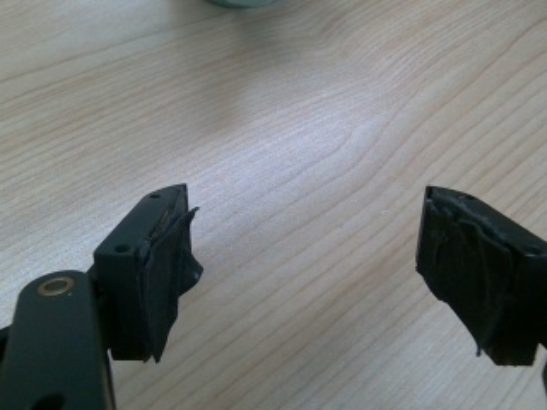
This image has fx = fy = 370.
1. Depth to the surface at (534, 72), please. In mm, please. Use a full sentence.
From the viewpoint of this photo, the surface at (534, 72) is 193 millimetres away.
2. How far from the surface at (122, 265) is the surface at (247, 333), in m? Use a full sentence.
Taking depth into account, the surface at (247, 333) and the surface at (122, 265) are 0.07 metres apart.
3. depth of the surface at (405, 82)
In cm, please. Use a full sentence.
The estimated depth of the surface at (405, 82) from the camera is 17 centimetres.
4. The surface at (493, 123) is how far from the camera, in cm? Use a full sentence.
The surface at (493, 123) is at a depth of 18 centimetres.
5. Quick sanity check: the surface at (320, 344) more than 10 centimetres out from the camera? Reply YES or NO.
YES
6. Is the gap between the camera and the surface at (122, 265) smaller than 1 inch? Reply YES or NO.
NO
